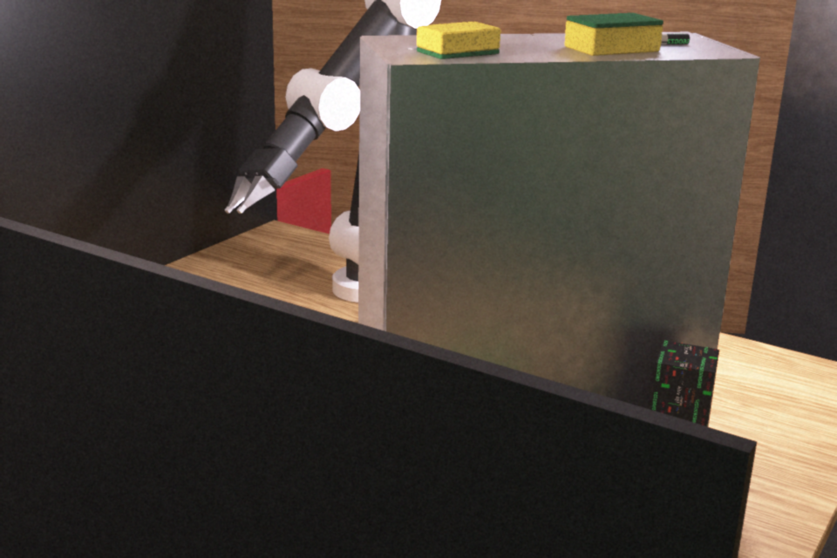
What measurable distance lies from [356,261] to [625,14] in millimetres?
792

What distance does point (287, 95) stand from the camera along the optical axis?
196.8 cm

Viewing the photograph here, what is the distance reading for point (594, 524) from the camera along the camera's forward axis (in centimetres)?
89.6

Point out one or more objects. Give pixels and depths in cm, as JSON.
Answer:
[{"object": "sponge", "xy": [458, 40], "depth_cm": 132.1}]

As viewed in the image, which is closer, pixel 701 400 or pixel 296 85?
pixel 701 400

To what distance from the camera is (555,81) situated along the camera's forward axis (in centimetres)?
133.3

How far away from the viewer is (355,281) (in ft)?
6.79

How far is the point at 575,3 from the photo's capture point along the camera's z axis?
3773 mm

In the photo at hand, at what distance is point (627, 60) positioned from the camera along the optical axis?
4.413 ft

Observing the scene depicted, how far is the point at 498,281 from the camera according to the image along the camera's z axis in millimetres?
1419

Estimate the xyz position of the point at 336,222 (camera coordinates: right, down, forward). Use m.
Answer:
(-0.157, -0.107, 2.071)

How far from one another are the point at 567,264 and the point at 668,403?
0.23 m

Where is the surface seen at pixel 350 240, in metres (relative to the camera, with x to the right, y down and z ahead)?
(-0.128, -0.073, 2.033)

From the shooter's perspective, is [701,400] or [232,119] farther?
[232,119]

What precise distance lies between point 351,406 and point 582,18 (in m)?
0.65

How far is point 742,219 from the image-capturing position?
399.5cm

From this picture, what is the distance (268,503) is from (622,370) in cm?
60.7

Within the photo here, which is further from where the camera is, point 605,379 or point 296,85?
point 296,85
